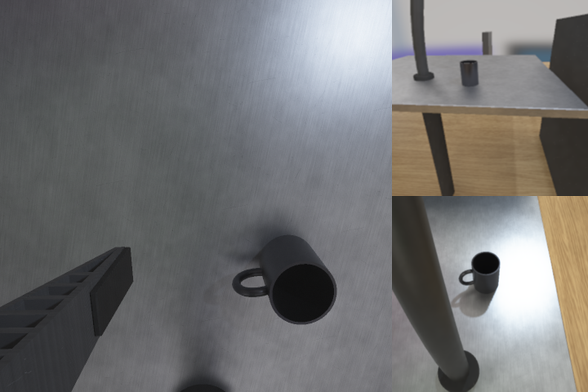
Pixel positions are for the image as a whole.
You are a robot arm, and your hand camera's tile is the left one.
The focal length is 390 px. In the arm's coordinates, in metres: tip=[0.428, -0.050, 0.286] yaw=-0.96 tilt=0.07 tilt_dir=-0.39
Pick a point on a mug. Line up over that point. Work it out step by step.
Mug: at (295, 285)
Spot straight below the gripper: (232, 164)
Error right in the picture ≈ 0.078 m
Error up in the picture ≈ -0.155 m
Picture right, in the arm's axes = (cos(yaw), sin(yaw)) = (cos(-0.96), sin(-0.96)) = (0.574, -0.819)
Picture up, in the arm's axes = (-sin(yaw), cos(yaw)) = (0.819, 0.574)
Move = error right × picture right + error up × picture up = 0.078 × (0.574, -0.819) + (-0.155) × (0.819, 0.574) = (-0.082, -0.153) m
New position = tip + move = (0.428, -0.050) + (-0.082, -0.153) = (0.346, -0.203) m
Length of the move = √((-0.082)² + (-0.153)²) = 0.174 m
Lined up to begin with (within 0.02 m)? 0.174 ≥ 0.02, so no
